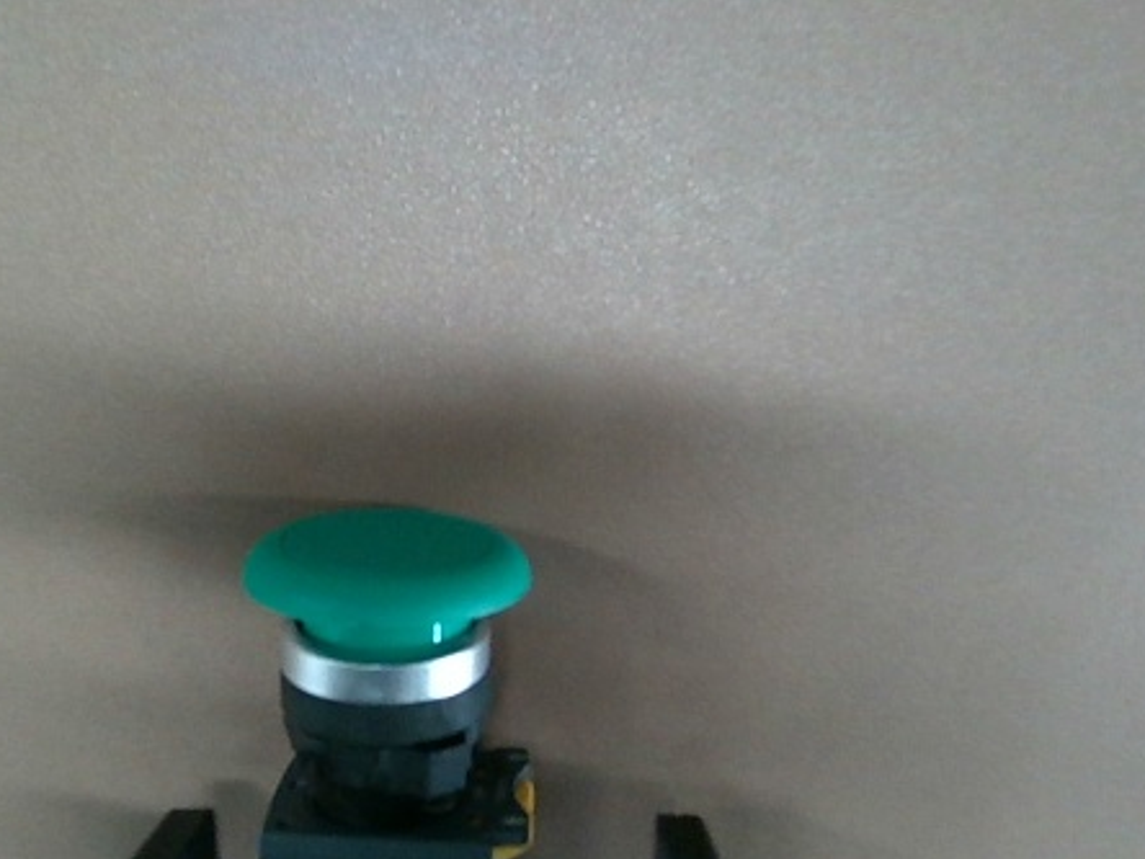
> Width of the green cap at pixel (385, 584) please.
approx. 3.7 cm
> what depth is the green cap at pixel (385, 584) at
approx. 12.8 cm
